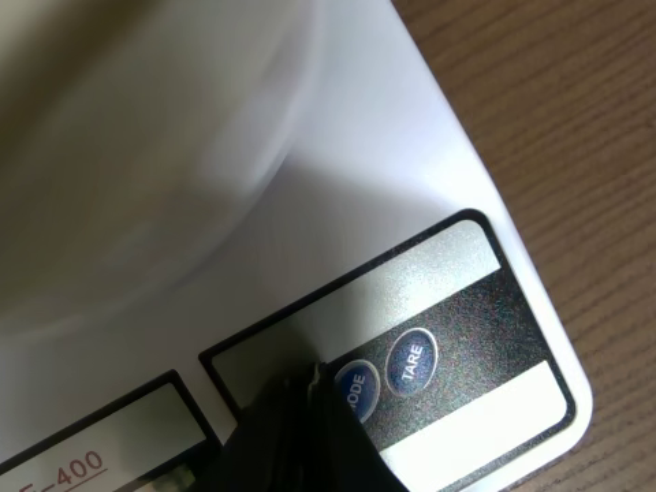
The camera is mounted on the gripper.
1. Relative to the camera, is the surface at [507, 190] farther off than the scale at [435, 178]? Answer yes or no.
Yes.
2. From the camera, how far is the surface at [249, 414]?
7 centimeters.
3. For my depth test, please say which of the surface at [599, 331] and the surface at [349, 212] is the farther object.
The surface at [599, 331].
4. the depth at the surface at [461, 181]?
10 centimeters.
